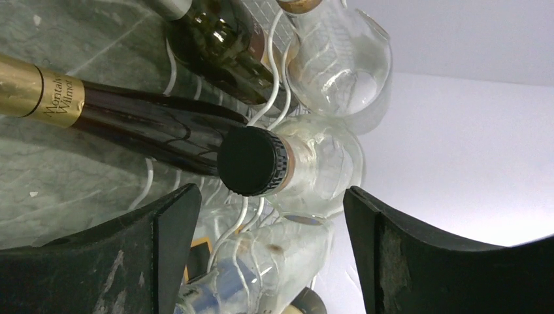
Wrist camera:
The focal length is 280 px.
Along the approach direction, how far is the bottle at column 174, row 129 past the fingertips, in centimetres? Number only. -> 7
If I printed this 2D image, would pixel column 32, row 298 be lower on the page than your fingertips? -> yes
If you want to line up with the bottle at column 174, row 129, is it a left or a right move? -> left
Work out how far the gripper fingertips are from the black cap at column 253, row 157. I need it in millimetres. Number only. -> 44
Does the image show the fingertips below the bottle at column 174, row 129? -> yes
